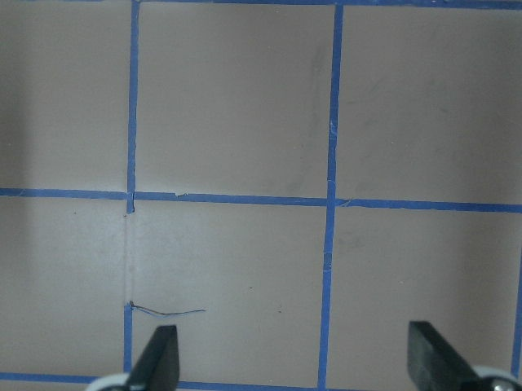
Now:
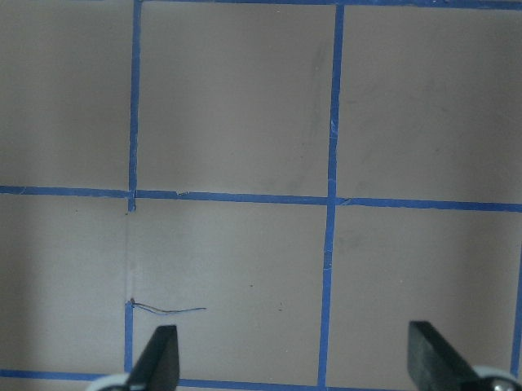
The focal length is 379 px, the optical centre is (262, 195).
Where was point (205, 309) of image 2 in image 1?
[205, 311]
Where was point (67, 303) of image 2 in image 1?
[65, 305]
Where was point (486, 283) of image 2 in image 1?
[486, 284]
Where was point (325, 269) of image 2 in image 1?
[325, 270]
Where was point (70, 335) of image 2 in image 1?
[69, 337]
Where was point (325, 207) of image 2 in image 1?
[324, 208]
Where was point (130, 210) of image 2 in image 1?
[128, 212]
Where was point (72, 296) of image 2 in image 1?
[70, 299]
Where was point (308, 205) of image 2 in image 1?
[308, 206]
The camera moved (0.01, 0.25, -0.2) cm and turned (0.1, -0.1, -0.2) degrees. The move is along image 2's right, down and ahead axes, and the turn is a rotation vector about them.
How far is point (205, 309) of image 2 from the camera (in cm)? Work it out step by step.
In image 1: (205, 311)
Lens distortion: small
With the camera's turn undone = (205, 311) rotated by (-0.1, 0.1, 0.2) degrees = (205, 311)
Parallax in y = 311 - 309 = 2 px, too small to triangulate
Depth: about 47.9 cm
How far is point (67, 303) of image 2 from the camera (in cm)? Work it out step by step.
In image 1: (65, 305)
Lens distortion: small
With the camera's turn undone = (65, 305) rotated by (-0.1, 0.1, 0.2) degrees = (65, 305)
Parallax in x = 65 - 67 = -2 px, too small to triangulate
Depth: about 48.4 cm
